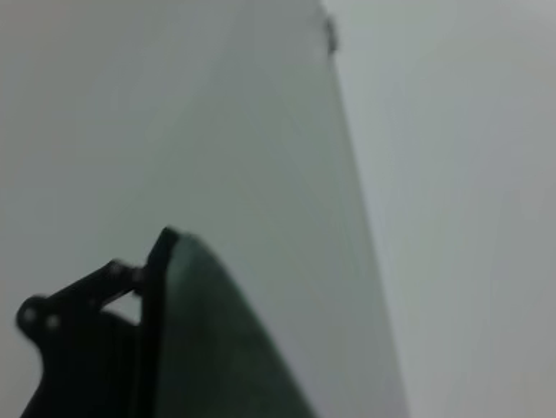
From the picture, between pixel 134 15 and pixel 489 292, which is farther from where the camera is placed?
pixel 134 15

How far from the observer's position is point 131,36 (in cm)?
89.7

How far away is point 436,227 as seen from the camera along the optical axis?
84.1 cm

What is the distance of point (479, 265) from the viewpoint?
789 mm

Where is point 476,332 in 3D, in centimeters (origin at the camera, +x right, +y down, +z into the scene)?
(17.9, 11.2, 78.9)

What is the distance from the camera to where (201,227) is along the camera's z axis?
33.65 inches

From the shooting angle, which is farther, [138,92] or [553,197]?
[138,92]

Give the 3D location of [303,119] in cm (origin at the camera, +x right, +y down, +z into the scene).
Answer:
(2.8, -9.6, 94.4)

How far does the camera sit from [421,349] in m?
0.850

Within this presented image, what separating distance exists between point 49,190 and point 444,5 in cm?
40.9

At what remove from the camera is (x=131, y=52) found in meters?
0.891

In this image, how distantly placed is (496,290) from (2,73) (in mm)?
500

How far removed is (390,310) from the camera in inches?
35.15

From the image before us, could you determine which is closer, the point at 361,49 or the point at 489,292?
the point at 489,292

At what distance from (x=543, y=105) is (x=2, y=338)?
49.9cm

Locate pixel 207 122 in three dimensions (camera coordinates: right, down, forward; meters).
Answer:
(-0.072, -0.089, 0.899)

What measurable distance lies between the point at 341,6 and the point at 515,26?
26.9 cm

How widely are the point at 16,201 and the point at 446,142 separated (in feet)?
1.325

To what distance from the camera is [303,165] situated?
0.925 metres

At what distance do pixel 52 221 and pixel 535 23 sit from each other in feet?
1.496

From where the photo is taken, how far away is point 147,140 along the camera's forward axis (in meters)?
0.866
